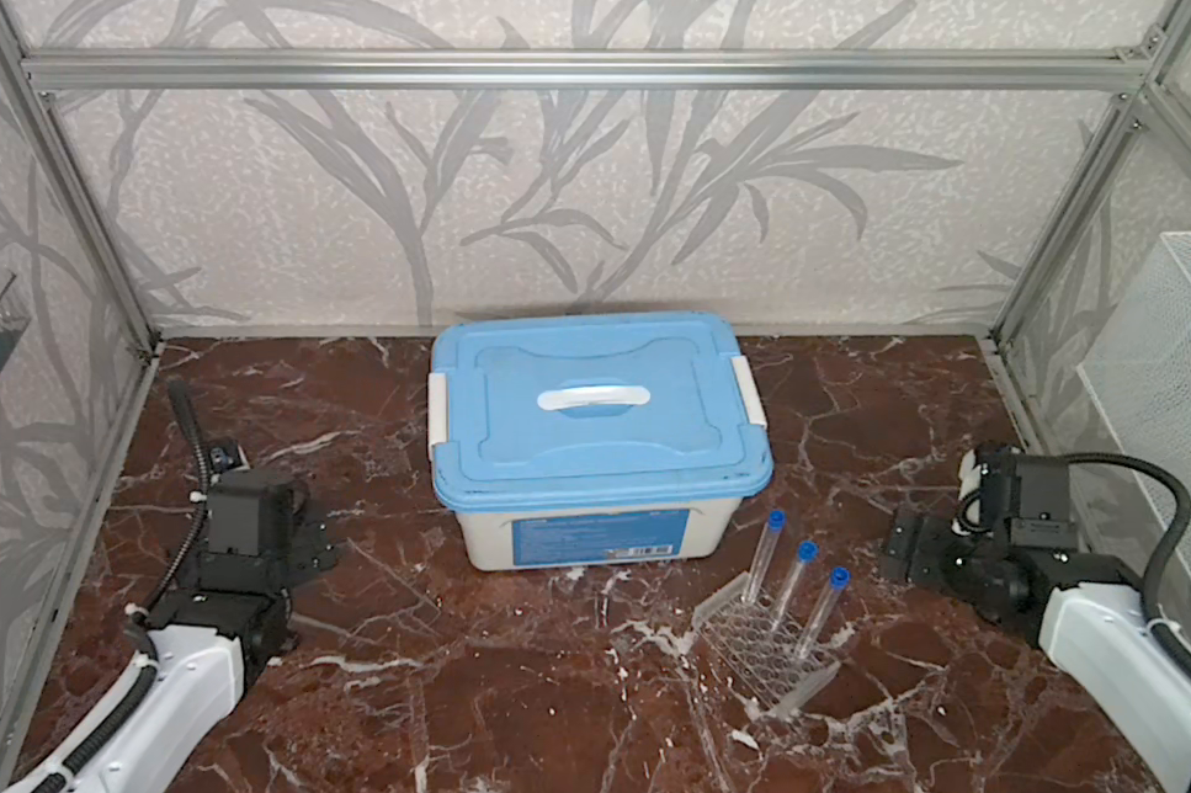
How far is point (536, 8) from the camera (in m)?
0.938
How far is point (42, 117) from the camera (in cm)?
98.7
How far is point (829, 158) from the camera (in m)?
1.081
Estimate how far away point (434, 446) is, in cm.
89.3
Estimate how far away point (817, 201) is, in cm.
113.0
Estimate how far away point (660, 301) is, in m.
1.251
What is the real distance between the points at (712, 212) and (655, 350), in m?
0.266
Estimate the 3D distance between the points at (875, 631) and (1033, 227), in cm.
57.5
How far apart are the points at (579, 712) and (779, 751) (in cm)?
19.6
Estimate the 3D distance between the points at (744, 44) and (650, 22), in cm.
10.5
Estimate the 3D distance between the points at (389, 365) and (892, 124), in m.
0.683
